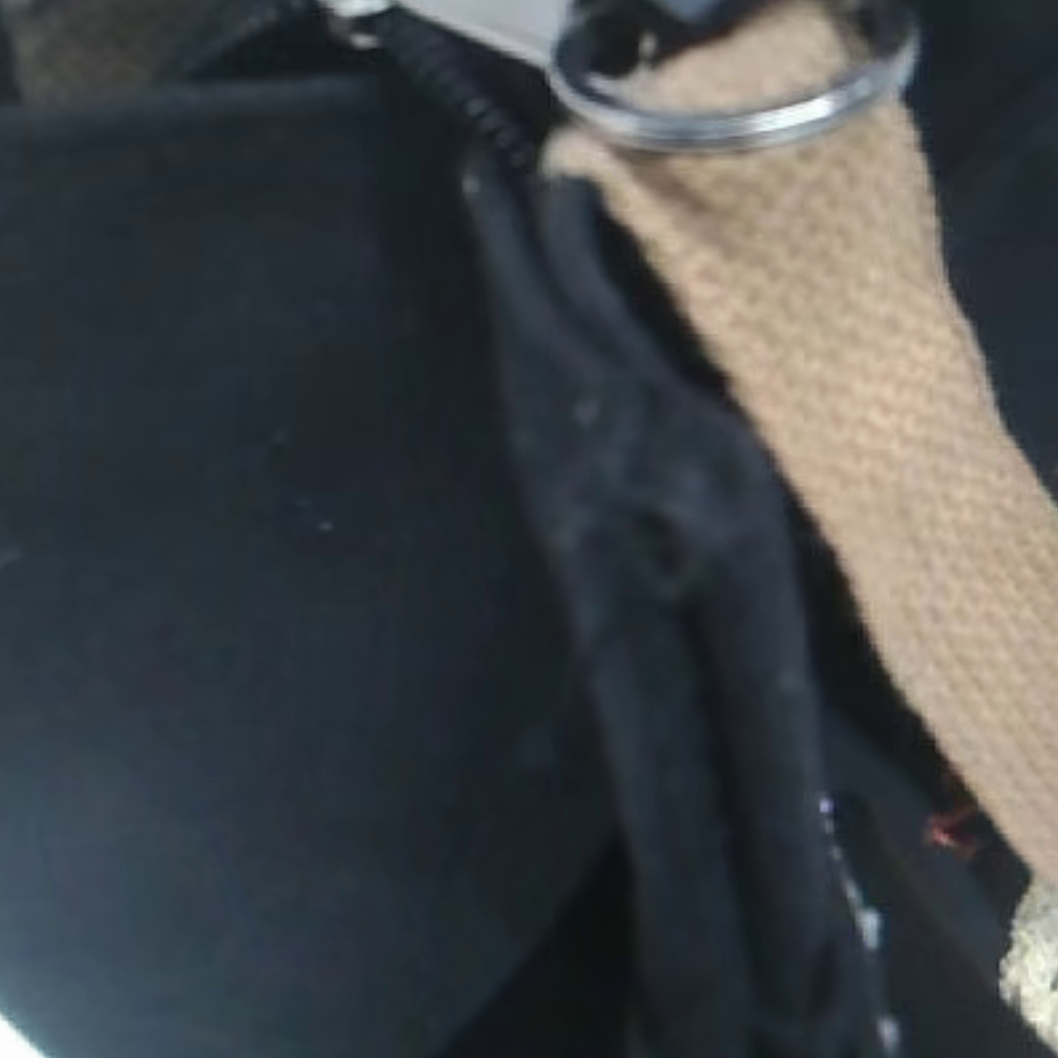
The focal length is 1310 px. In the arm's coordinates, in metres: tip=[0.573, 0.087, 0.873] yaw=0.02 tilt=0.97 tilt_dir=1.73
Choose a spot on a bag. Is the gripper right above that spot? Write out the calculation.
Bag: pixel (271, 725)
Spot straight below the gripper: (748, 921)
Gap right in the picture ≈ -0.039 m
Gap up in the picture ≈ 0.014 m
Picture right, in the arm's axes = (cos(yaw), sin(yaw)) = (cos(0.02), sin(0.02)) = (1.000, 0.020)
Picture up, in the arm's axes = (-sin(yaw), cos(yaw)) = (-0.020, 1.000)
Move = gap right × picture right + gap up × picture up = -0.039 × (1.000, 0.020) + 0.014 × (-0.020, 1.000) = (-0.039, 0.013) m
New position = tip + move = (0.573, 0.087) + (-0.039, 0.013) = (0.534, 0.100) m
Length of the move = √((-0.039)² + 0.013²) = 0.041 m
Lined up (within 0.02 m)? 0.041 ≥ 0.02, so no
